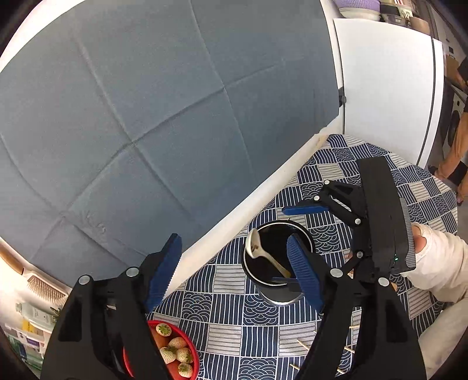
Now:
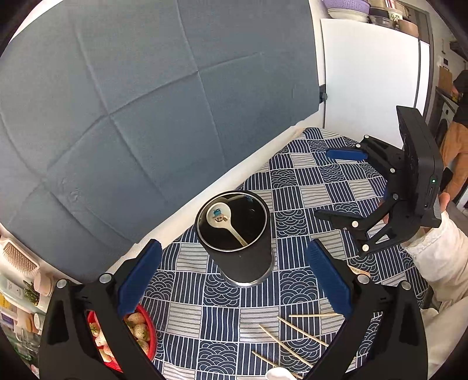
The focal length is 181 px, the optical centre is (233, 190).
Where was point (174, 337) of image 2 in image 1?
[215, 356]
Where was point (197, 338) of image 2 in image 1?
[237, 355]
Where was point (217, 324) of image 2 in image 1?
[257, 341]
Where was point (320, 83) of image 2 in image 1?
[339, 86]
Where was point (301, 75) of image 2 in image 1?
[321, 81]
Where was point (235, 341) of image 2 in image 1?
[275, 356]
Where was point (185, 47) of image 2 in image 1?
[208, 62]
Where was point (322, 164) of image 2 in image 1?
[349, 175]
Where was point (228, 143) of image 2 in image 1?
[257, 160]
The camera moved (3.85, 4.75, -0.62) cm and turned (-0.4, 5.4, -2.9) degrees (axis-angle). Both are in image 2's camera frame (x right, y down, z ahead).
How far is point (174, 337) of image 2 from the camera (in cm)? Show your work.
In image 1: (215, 356)
Lens distortion: too large to triangulate
Depth by eye ≈ 25.7 cm
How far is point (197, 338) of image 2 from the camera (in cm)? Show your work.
In image 1: (237, 355)
Lens distortion: too large to triangulate
Depth by eye ≈ 25.5 cm
